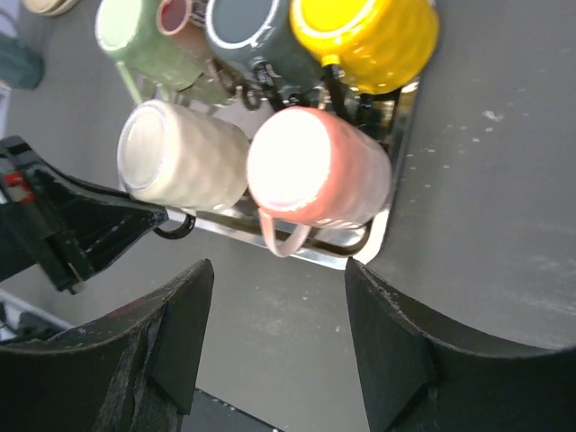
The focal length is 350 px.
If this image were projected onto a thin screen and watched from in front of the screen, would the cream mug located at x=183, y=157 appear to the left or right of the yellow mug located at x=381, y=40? left
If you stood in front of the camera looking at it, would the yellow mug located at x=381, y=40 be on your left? yes
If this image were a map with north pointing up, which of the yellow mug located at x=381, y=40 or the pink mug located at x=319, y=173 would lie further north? the yellow mug
